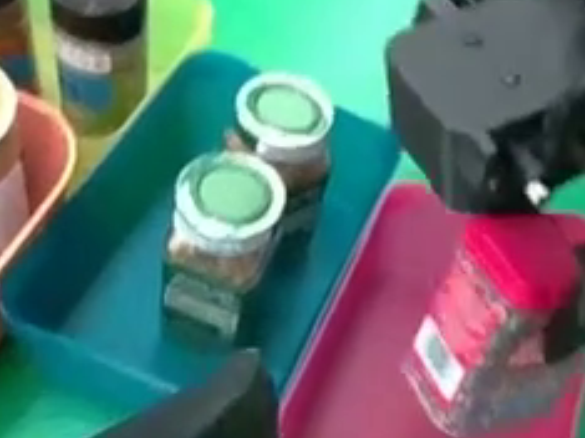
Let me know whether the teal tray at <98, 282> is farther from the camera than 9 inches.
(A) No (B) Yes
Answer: (B) Yes
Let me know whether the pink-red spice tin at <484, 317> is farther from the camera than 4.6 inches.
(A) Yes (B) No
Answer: (A) Yes
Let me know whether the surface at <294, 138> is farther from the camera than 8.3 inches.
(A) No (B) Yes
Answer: (B) Yes
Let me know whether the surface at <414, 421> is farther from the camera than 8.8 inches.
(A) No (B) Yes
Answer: (B) Yes
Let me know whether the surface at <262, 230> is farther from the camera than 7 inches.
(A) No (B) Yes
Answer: (B) Yes
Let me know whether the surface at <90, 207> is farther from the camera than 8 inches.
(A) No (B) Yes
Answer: (B) Yes
